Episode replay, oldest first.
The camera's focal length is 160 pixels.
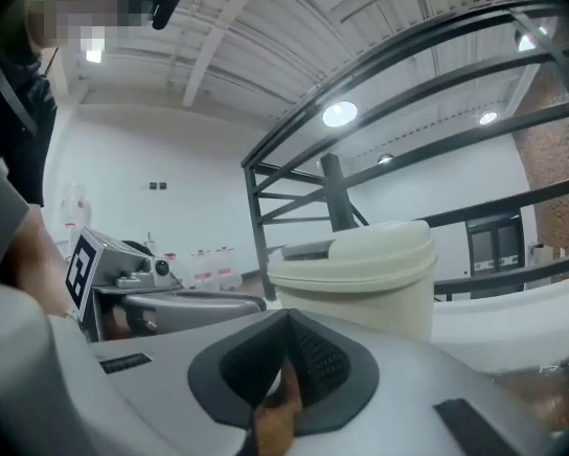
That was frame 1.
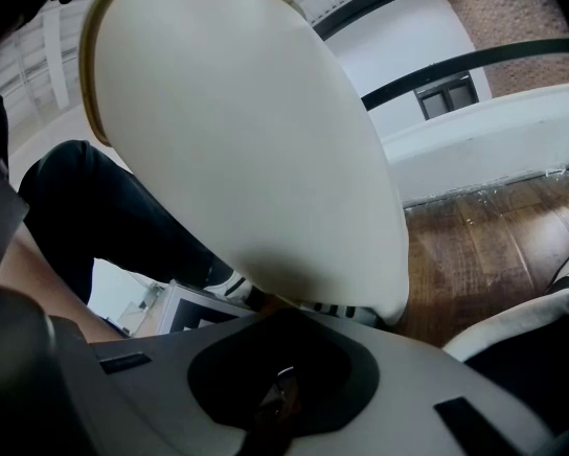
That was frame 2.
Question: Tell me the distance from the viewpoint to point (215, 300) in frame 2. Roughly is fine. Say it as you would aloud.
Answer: Ten centimetres.

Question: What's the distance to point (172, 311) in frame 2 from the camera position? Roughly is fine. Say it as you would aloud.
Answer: Eight centimetres.

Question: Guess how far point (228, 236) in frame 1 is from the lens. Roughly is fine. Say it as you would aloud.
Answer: Two hundred thirty-two centimetres.

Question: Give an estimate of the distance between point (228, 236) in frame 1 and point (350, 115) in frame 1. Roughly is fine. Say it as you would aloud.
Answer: Two hundred fifty-nine centimetres.

